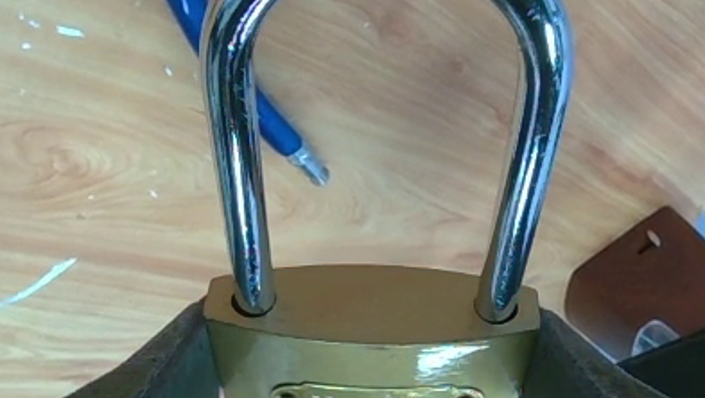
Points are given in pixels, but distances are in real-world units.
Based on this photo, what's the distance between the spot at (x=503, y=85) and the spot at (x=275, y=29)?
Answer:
142 mm
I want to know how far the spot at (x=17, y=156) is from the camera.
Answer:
261 mm
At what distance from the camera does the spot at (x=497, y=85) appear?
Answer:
383 mm
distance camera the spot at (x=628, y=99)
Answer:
465 mm
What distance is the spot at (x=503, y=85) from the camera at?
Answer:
385 mm
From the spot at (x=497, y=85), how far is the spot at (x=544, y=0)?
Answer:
288 mm
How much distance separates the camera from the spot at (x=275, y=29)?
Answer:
287 mm
